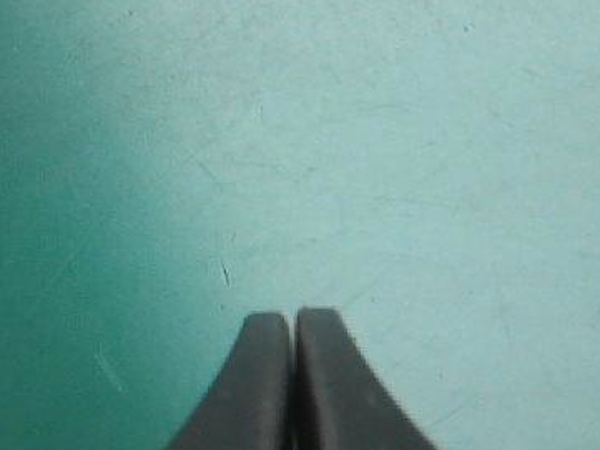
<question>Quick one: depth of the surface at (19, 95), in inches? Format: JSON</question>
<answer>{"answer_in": 14}</answer>
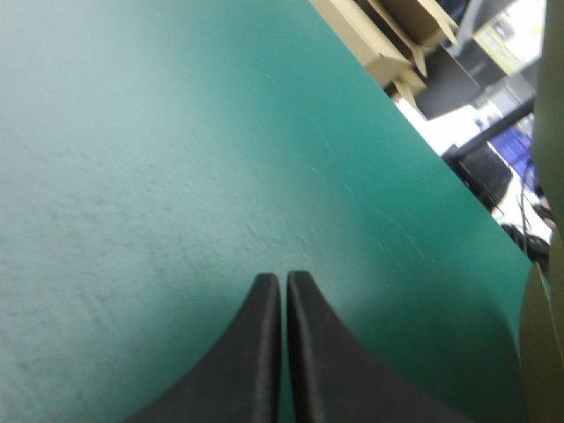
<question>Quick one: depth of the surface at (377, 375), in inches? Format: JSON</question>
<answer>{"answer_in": 3}</answer>
